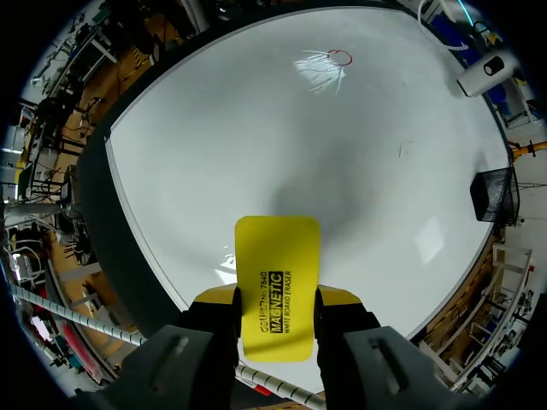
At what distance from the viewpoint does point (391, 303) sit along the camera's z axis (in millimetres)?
177

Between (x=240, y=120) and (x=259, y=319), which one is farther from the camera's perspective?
(x=240, y=120)

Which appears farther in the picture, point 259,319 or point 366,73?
point 366,73

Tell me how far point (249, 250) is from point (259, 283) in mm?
19

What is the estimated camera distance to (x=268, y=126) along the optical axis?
0.182 m

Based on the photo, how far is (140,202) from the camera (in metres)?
0.187

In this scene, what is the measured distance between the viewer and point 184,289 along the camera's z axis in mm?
185

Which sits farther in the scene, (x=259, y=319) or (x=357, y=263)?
(x=357, y=263)

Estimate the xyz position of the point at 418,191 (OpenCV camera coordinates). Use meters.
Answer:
(0.178, -0.022, 0.176)

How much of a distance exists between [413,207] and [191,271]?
279mm

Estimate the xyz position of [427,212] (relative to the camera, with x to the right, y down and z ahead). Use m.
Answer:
(0.197, 0.004, 0.176)

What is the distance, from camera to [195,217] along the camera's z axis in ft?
0.604

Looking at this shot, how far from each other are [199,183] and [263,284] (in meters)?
0.140

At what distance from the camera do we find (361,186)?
7.04 inches

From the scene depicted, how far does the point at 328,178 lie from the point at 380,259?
0.111 metres

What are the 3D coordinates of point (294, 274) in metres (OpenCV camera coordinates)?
(0.009, 0.035, 0.092)

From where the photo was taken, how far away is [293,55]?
0.592ft

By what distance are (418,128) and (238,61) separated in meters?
0.266

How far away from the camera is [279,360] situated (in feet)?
0.286

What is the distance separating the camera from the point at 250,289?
0.091 metres

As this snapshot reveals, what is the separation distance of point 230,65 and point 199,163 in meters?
0.149
